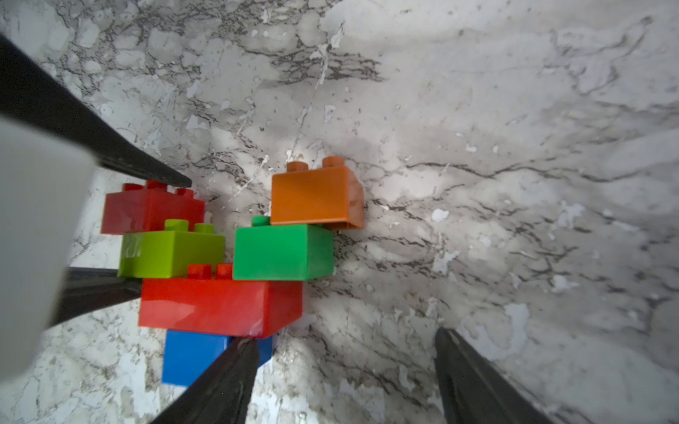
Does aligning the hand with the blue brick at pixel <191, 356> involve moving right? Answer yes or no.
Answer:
No
